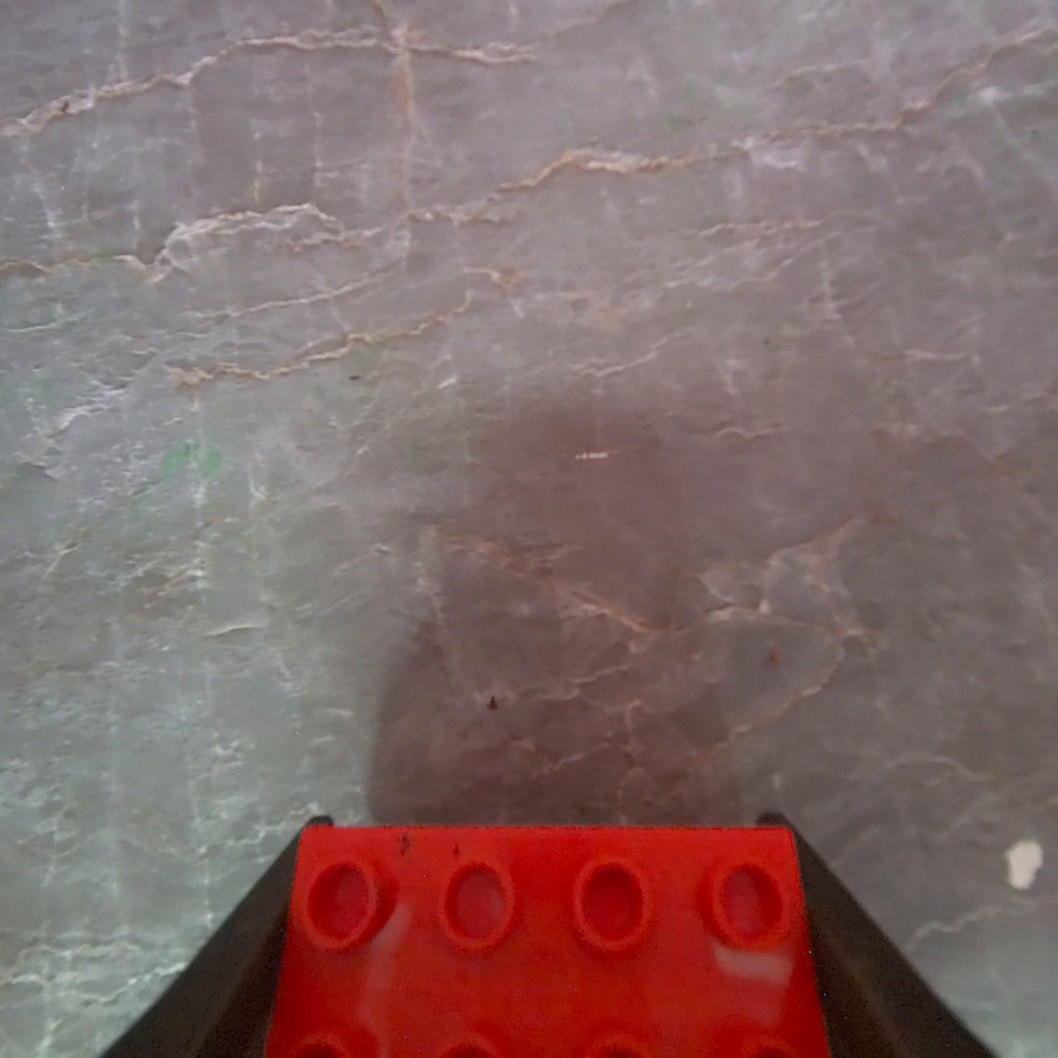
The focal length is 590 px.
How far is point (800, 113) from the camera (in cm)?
12.0
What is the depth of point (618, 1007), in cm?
6.6
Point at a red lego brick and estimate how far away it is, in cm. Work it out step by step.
Location: (473, 942)
Edges: (286, 942), (808, 942)
Apparent size = 808 - 286 = 522 px
Real size ≈ 6.0 cm
Distance = focal length × real size / apparent size = 590 × 6.0 / 522 = 6.8 cm
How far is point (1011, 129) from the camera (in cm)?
11.6
